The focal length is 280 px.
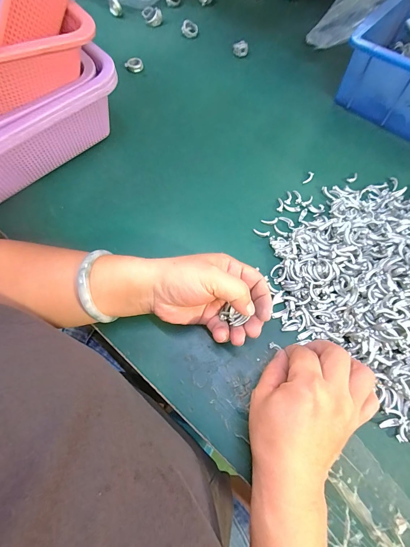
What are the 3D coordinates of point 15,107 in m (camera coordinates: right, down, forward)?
(-0.195, -0.171, 0.288)

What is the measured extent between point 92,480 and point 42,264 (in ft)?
0.588

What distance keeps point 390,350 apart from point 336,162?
0.249 metres

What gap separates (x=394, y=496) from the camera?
0.759 feet

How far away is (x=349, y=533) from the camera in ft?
0.728

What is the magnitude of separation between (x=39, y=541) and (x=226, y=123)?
0.461 m

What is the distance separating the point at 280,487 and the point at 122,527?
105 millimetres

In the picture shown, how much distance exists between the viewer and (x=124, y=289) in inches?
9.66

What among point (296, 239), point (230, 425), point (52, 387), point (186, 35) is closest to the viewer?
point (52, 387)

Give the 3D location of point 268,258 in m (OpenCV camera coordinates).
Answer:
(0.072, -0.017, 0.320)

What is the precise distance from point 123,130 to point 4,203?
18.4 centimetres

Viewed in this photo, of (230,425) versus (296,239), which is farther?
(296,239)

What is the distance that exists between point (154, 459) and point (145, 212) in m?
0.262

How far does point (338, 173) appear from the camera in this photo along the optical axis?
367 mm

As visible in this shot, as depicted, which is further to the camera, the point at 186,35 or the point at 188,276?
the point at 186,35

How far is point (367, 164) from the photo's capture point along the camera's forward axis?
375mm

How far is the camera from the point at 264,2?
54.2 centimetres

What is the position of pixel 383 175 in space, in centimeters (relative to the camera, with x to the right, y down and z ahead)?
(23.2, -12.7, 36.4)

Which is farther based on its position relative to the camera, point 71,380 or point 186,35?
point 186,35

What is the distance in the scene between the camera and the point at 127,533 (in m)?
0.141

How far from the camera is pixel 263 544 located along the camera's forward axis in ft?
0.599

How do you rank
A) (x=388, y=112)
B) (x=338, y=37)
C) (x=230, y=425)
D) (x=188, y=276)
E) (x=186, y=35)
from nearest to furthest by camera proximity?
(x=188, y=276) < (x=230, y=425) < (x=388, y=112) < (x=338, y=37) < (x=186, y=35)

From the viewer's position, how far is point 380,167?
1.216 ft
